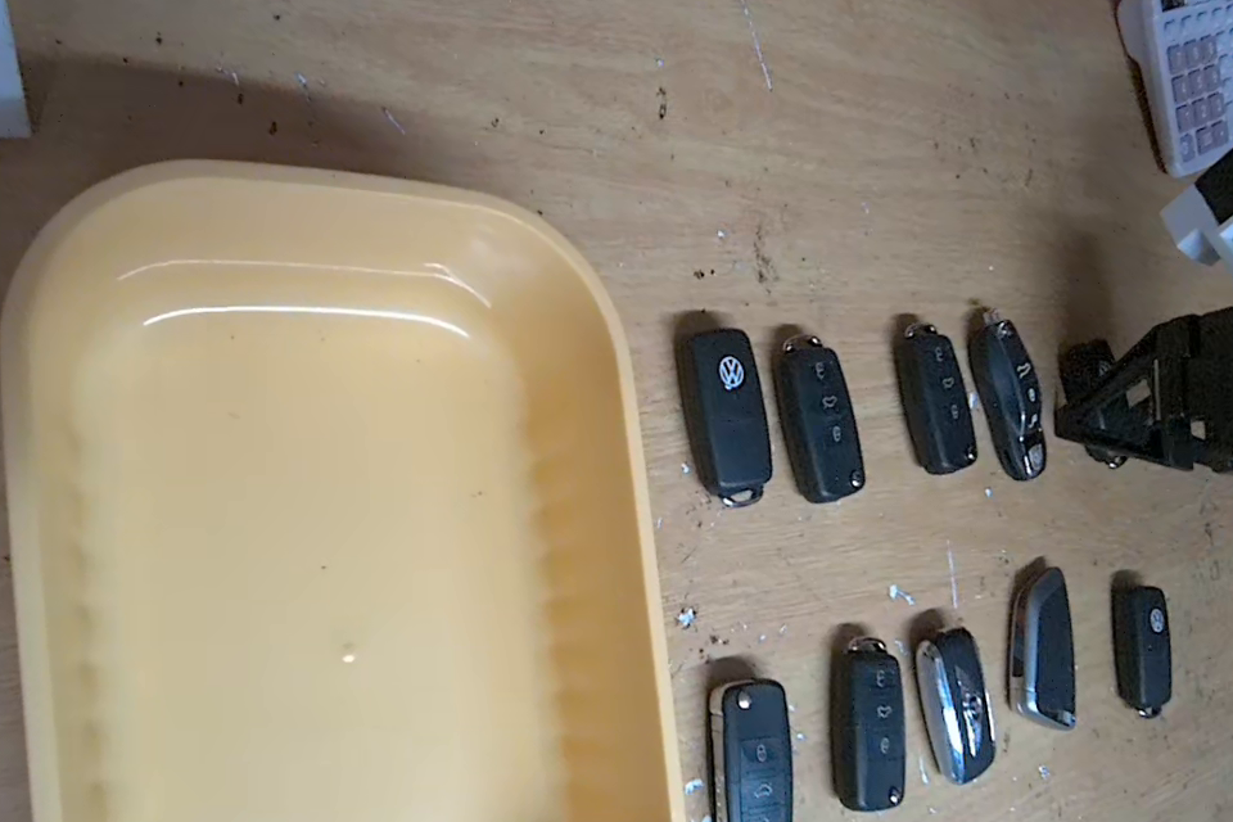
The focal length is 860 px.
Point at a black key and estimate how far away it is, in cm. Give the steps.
Pixel: (924, 355)
Endpoints: (920, 324), (949, 471)
Apparent span = sqrt((949 - 920)**2 + (471 - 324)**2) = 150 px
Real span ~ 7.0 cm
Distance = focal length * real span / apparent span = 860 * 7.0 / 150 = 40.1 cm
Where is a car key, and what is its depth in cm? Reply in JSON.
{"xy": [744, 708], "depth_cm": 34.9}
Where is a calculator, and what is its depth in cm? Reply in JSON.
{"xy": [1180, 17], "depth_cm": 56.4}
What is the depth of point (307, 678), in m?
0.277
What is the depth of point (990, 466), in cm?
46.9
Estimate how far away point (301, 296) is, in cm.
28.1
